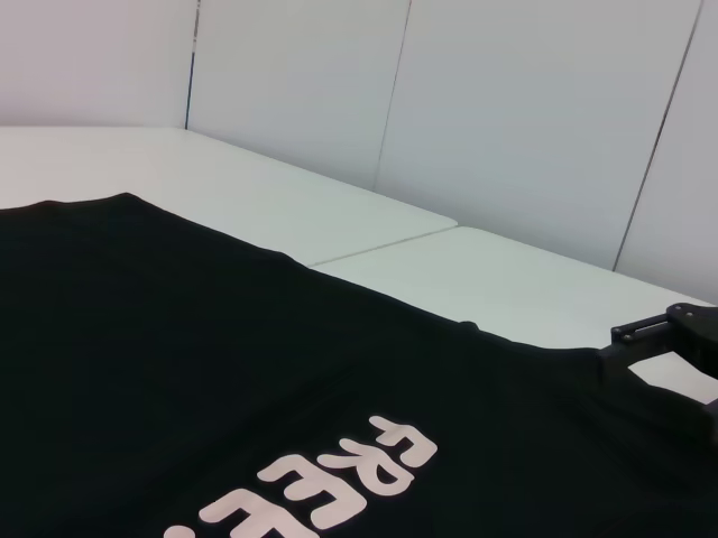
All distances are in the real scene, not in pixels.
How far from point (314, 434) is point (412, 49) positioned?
0.705 m

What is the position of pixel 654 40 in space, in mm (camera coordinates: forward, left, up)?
(794, -349, 268)

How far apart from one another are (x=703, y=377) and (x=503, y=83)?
18.62 inches

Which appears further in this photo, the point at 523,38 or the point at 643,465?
the point at 523,38

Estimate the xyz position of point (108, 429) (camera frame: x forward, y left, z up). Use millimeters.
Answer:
(360, 127, -82)

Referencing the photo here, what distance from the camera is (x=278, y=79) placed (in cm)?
107.6

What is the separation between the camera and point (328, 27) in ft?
3.325

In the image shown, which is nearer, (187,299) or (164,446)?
(164,446)

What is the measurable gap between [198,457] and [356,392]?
0.112 meters

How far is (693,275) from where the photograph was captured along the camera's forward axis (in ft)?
2.660

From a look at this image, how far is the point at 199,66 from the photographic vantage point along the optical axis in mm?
1147

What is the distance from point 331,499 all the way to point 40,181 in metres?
0.584

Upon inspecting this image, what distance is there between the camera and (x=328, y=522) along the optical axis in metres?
0.316

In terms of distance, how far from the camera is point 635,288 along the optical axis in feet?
2.582

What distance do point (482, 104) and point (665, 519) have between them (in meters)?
0.658

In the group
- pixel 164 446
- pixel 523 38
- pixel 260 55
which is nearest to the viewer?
pixel 164 446

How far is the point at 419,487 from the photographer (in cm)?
35.0

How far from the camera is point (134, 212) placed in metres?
0.705

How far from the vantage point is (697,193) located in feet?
2.615

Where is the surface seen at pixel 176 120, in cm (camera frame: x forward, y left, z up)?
(117.4, 29.8, 26.1)

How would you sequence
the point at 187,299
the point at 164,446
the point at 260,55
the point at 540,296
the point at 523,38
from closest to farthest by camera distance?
the point at 164,446, the point at 187,299, the point at 540,296, the point at 523,38, the point at 260,55

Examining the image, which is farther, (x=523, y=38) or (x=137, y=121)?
(x=137, y=121)

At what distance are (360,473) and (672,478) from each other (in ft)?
0.603
